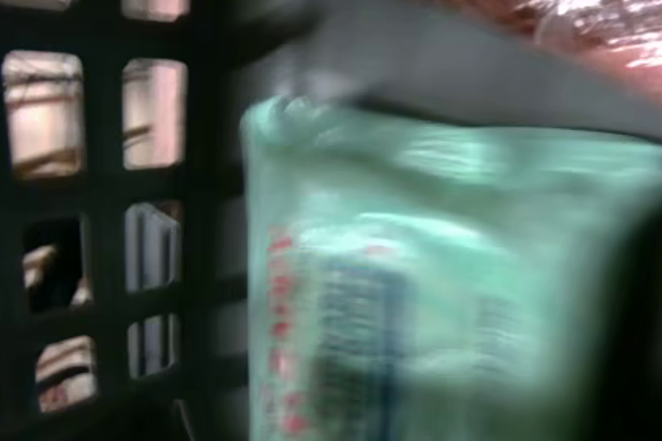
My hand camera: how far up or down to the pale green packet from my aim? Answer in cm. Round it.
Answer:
Up: 4 cm.
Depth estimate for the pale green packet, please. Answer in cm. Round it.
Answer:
8 cm.
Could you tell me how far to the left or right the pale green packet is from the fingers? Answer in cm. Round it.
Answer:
Right: 1 cm.
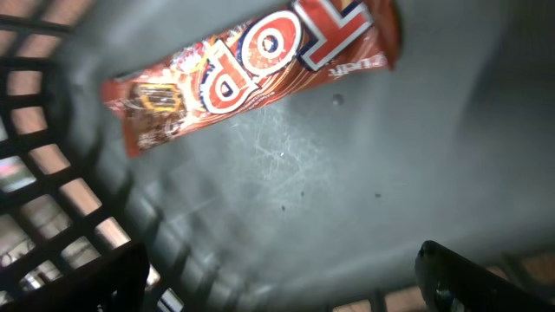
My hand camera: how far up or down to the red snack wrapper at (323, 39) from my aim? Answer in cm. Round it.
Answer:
Up: 6 cm.
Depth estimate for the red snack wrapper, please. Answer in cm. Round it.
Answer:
13 cm.
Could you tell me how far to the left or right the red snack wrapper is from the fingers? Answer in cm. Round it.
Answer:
Right: 2 cm.
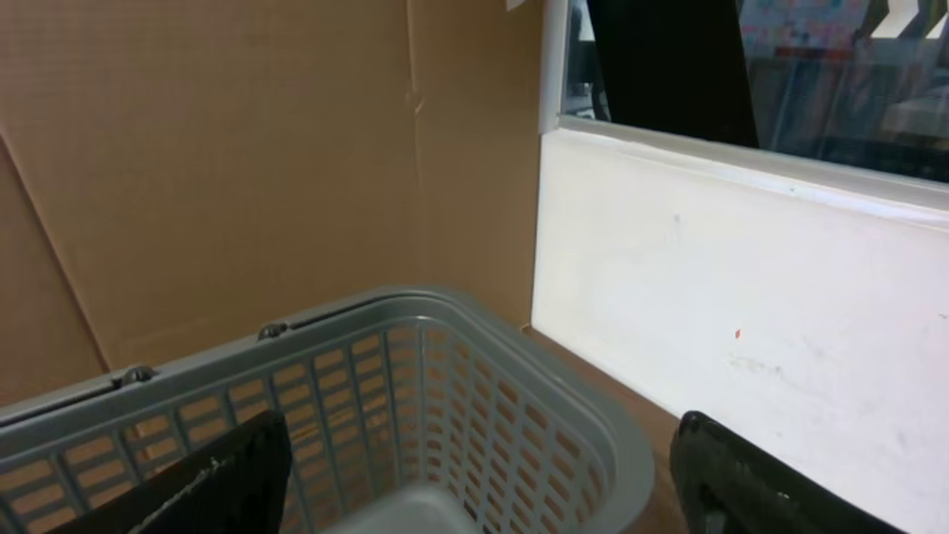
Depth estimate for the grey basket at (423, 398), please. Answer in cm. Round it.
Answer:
49 cm.
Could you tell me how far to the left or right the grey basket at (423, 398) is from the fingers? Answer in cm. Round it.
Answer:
Left: 6 cm.
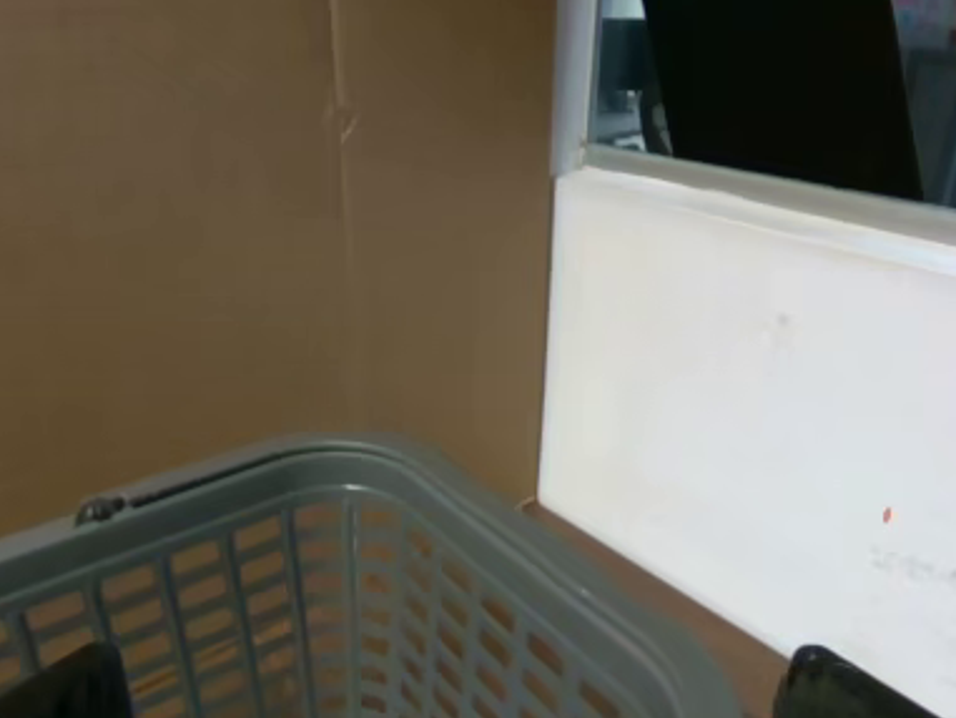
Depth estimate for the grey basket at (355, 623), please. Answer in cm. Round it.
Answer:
49 cm.
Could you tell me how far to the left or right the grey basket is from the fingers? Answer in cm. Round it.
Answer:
Left: 6 cm.
